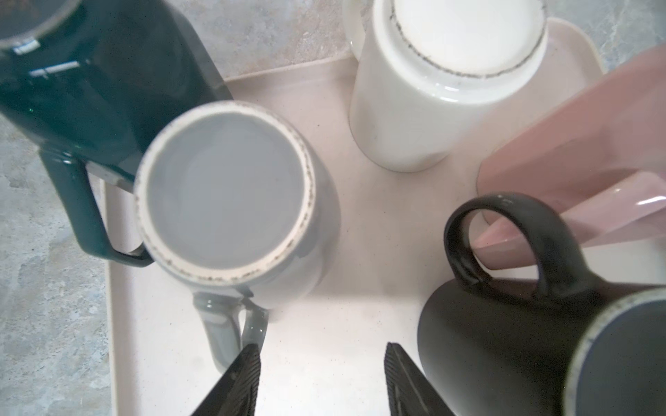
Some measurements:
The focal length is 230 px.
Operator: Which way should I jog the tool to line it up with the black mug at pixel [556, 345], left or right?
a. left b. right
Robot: b
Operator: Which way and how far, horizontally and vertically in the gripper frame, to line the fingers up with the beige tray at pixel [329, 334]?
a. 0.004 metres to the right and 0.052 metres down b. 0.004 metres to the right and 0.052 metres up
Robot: a
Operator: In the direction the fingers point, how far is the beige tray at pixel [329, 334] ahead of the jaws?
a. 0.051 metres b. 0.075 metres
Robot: a
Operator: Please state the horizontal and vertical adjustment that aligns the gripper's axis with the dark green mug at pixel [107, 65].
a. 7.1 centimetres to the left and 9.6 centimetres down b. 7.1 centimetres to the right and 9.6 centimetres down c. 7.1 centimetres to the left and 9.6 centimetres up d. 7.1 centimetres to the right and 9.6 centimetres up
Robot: c
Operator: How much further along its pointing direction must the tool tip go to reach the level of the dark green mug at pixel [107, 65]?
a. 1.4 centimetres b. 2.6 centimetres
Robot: b
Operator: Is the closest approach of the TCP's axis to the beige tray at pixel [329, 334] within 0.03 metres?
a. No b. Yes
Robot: a
